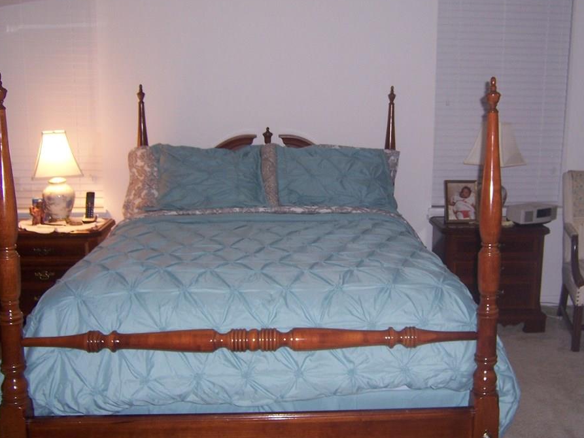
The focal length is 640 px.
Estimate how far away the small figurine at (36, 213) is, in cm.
396.0
